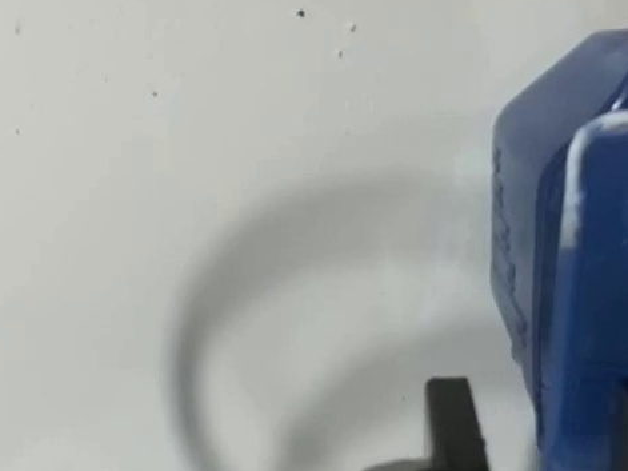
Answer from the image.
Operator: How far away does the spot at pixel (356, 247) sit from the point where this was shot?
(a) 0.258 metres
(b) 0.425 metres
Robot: a
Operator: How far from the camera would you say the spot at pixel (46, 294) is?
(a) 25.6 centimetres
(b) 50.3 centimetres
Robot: a
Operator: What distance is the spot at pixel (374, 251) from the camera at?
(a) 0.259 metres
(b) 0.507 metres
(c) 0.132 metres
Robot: a
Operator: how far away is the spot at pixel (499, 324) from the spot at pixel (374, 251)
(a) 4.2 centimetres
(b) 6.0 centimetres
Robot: a
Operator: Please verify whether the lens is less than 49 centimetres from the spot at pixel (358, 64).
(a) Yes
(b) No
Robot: a
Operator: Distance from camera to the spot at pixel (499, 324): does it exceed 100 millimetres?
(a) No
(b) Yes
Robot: b
